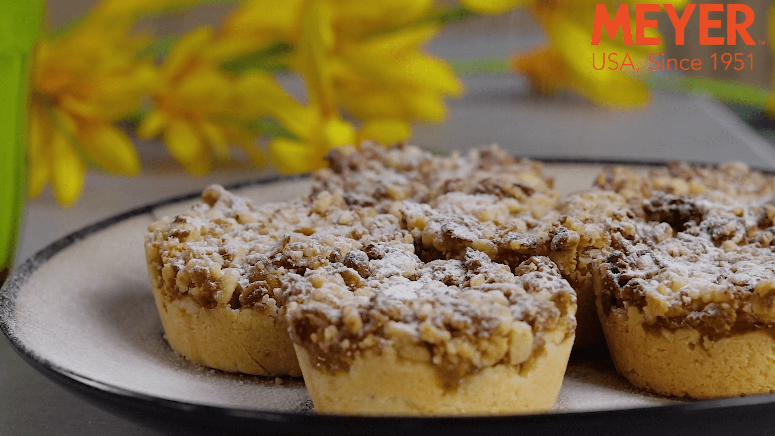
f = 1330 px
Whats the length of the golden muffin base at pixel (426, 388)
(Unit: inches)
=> Somewhere around 2.5in.
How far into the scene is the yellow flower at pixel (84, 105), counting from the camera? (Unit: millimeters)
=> It's about 559mm away.
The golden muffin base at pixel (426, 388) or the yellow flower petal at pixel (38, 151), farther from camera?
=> Probably the yellow flower petal.
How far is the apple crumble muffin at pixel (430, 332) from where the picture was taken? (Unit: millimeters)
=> Approximately 334mm.
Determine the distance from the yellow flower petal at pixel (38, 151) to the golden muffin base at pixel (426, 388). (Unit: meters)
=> My estimate is 0.286m.
